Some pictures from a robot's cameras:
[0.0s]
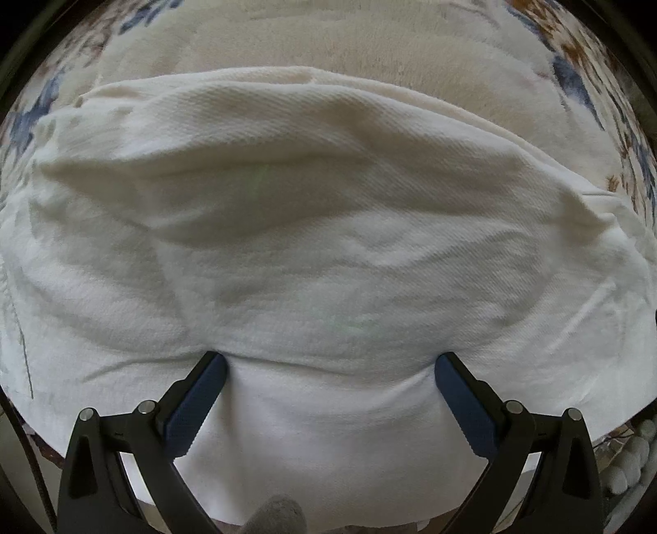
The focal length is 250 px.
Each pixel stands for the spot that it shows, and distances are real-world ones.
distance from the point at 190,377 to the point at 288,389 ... 4 cm
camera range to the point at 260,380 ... 10 cm
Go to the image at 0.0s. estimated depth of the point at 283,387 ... 10 cm
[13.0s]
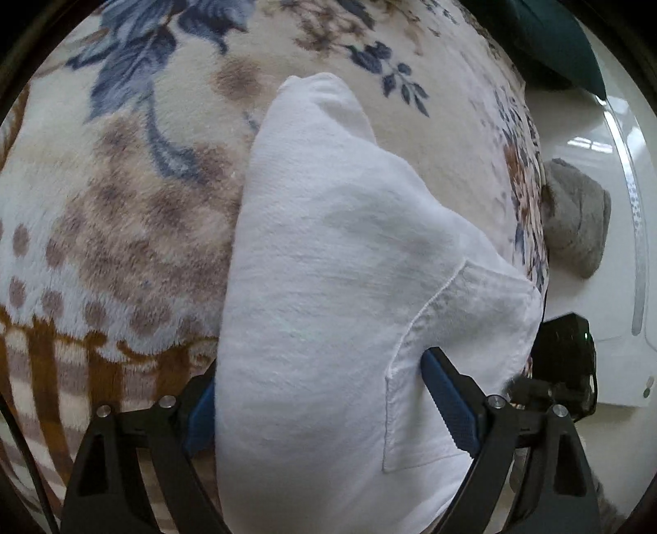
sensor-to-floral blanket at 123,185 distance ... 7 cm
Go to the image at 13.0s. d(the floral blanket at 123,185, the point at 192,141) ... 3 cm
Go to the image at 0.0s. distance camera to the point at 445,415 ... 11 cm
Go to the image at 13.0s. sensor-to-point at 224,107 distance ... 9 cm
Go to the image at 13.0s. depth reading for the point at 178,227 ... 9 cm
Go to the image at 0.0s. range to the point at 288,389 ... 10 cm
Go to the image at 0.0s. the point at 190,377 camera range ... 8 cm
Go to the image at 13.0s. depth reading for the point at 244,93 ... 9 cm
